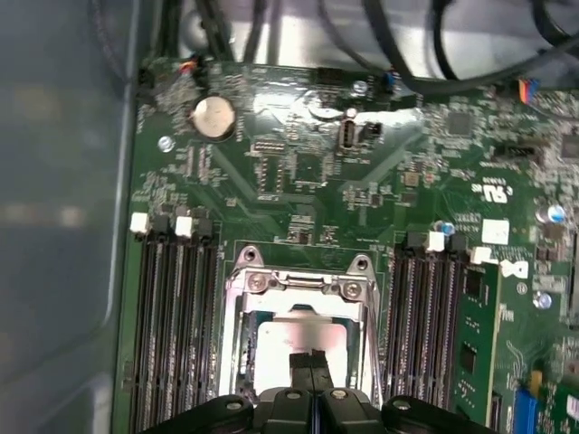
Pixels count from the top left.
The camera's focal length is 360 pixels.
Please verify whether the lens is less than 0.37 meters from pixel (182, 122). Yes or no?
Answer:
Yes
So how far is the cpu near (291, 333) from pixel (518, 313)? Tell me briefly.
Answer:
Around 0.116 meters, point to point.
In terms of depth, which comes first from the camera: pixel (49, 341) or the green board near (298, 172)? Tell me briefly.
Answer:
Pixel (49, 341), I think.
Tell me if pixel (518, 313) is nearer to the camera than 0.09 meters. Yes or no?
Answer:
No
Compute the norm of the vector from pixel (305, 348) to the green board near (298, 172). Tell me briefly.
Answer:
0.085 meters or so.
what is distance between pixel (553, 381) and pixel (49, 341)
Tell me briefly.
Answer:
Around 0.213 meters.
